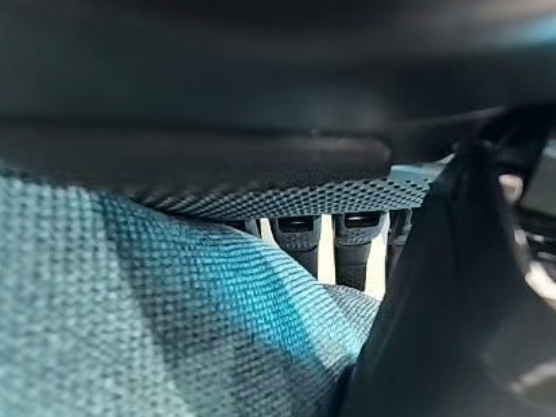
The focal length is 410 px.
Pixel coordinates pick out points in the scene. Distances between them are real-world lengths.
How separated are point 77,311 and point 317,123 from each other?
0.053 metres

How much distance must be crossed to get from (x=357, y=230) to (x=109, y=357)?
74mm

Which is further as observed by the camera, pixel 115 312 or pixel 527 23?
pixel 115 312

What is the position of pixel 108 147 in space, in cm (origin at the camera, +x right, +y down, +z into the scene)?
(-2.6, -0.9, 6.9)

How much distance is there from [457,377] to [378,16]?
51mm

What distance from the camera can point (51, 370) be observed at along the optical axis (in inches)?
2.71

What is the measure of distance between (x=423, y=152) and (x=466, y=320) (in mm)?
29

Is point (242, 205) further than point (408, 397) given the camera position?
Yes

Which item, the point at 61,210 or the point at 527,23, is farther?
the point at 61,210

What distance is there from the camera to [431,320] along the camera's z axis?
60 millimetres

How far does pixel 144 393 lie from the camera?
75 mm

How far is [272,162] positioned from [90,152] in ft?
0.093

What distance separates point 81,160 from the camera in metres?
0.071

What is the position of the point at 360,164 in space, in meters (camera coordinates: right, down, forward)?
(0.014, -0.008, 0.071)

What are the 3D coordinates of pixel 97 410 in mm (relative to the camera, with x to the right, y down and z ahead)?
(-30, 34, 70)

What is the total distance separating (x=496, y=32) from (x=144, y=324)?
0.246 ft

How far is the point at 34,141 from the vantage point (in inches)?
2.72

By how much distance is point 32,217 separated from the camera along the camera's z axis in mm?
78

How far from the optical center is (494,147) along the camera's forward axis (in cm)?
6.0

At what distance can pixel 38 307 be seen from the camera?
7.2 cm

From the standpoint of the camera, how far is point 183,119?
0.211 ft
